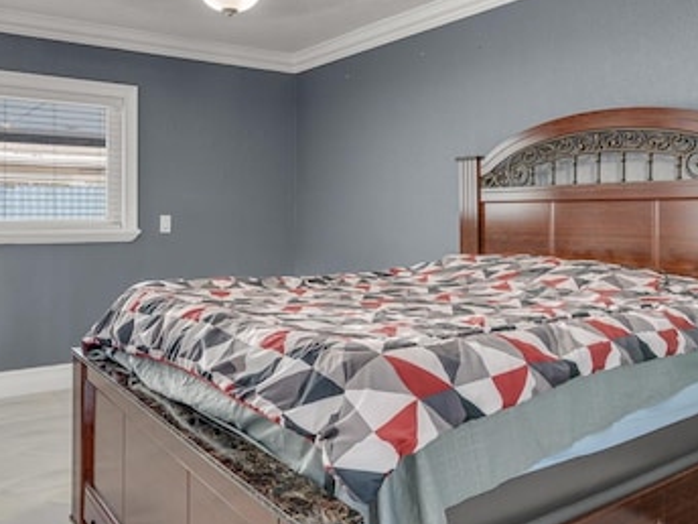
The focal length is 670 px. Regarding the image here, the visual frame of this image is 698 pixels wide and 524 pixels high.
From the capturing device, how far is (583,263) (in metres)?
2.90

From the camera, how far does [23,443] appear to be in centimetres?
323

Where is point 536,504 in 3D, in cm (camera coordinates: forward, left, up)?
(166, -43, -56)

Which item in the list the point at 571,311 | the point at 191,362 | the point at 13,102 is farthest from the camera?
the point at 13,102

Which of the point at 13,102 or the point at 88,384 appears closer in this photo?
the point at 88,384

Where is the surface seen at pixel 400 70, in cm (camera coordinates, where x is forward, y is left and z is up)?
(419, -32, 122)

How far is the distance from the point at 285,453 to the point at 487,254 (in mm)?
2254

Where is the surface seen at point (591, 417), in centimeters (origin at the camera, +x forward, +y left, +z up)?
(177, -59, -38)

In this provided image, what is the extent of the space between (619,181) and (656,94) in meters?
0.40

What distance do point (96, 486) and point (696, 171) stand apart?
2.59m

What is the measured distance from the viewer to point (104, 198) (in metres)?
4.28

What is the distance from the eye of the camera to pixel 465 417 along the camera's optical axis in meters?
1.43

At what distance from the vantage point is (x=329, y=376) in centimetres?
138

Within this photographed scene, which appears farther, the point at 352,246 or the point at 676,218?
the point at 352,246

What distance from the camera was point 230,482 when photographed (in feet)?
4.68

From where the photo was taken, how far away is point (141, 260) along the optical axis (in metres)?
4.42

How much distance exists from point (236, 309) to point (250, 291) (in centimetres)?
47

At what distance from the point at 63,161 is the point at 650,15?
3.37 meters

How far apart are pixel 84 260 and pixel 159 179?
2.45 feet

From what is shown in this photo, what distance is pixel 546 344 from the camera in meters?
1.71

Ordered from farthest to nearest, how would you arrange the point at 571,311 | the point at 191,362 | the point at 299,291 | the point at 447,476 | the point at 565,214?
the point at 565,214 → the point at 299,291 → the point at 571,311 → the point at 191,362 → the point at 447,476

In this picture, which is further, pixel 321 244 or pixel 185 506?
pixel 321 244

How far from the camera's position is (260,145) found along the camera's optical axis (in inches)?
195
